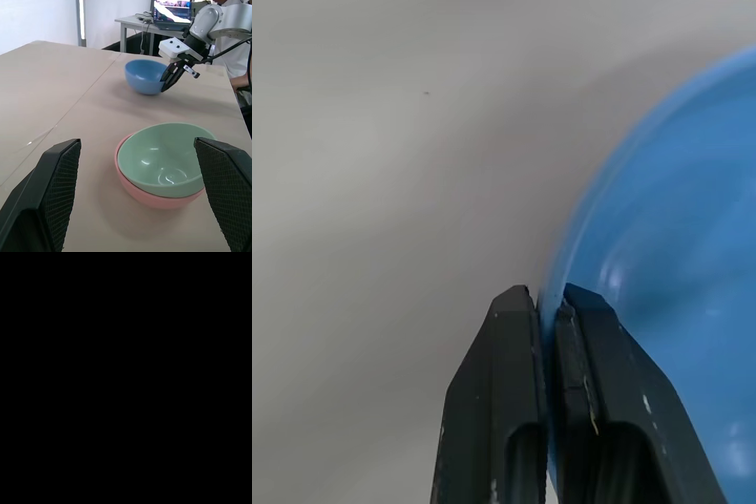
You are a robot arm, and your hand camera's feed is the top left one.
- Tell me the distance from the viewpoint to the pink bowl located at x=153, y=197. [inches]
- The pink bowl located at x=153, y=197 sits about 9.1 in away.
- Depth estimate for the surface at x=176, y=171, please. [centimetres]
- Somewhere near 32.7 cm.
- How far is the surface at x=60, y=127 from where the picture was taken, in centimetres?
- Close to 41.8 cm.
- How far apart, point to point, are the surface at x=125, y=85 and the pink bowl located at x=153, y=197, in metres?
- Estimated: 0.405 m.
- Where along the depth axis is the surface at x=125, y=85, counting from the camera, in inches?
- Roughly 23.0 in from the viewpoint.
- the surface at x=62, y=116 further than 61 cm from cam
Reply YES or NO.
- NO.
